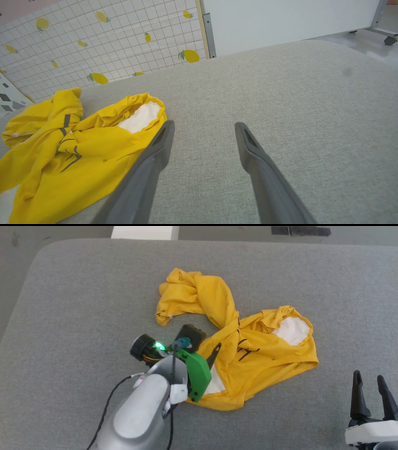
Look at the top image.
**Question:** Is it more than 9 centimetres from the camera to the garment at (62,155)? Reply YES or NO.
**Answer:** YES

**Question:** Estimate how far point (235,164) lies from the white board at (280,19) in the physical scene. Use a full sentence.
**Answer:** The distance from the white board at (280,19) to point (235,164) is 107.6 centimetres.

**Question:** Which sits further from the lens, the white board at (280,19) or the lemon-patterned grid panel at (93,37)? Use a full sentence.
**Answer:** Comparing how far the lemon-patterned grid panel at (93,37) and the white board at (280,19) are from the camera, the farther is the white board.

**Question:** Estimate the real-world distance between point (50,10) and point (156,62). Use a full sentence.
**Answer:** The distance separating point (50,10) and point (156,62) is roughly 54.8 centimetres.

